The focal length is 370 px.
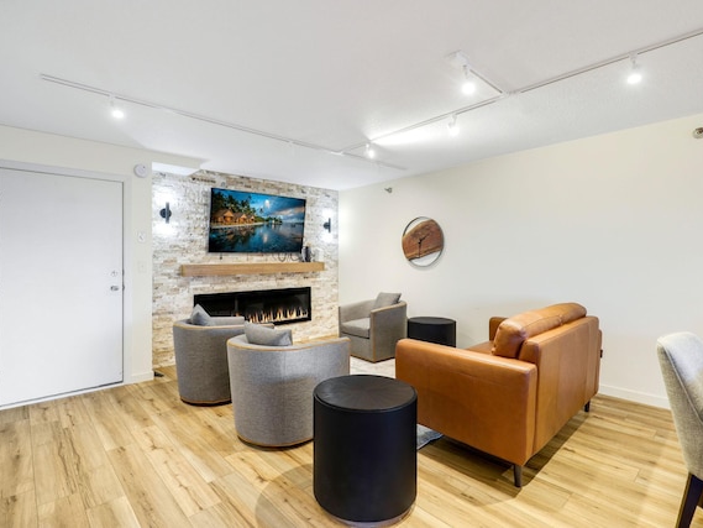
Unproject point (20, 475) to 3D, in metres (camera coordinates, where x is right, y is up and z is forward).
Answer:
(-2.12, -1.35, 2.37)

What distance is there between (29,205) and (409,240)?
170 inches

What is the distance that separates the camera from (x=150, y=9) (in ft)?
5.90

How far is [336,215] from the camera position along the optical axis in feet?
21.7

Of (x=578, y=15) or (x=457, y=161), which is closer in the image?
(x=578, y=15)

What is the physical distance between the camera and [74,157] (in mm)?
3656

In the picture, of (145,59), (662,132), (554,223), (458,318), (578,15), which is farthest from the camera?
(458,318)

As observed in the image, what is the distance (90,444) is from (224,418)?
0.95 metres

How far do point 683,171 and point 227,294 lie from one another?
17.1ft

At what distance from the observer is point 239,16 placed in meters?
1.87

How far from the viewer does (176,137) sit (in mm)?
3659

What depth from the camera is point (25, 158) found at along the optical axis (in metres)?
3.43

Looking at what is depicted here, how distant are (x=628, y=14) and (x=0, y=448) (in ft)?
15.7

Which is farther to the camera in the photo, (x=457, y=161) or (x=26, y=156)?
(x=457, y=161)

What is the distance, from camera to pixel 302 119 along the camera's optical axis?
10.6 feet

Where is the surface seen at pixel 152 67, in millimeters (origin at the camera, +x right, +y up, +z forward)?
(-1249, 1233, 2326)

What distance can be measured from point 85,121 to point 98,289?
164cm

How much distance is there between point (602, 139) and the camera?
11.9 feet

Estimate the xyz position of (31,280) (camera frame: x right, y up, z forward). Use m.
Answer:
(-3.01, -0.15, 3.48)

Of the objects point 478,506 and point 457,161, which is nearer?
point 478,506

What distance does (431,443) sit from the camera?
109 inches

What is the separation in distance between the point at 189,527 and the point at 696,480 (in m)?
2.46

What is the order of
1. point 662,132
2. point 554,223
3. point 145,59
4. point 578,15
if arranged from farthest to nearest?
point 554,223 → point 662,132 → point 145,59 → point 578,15
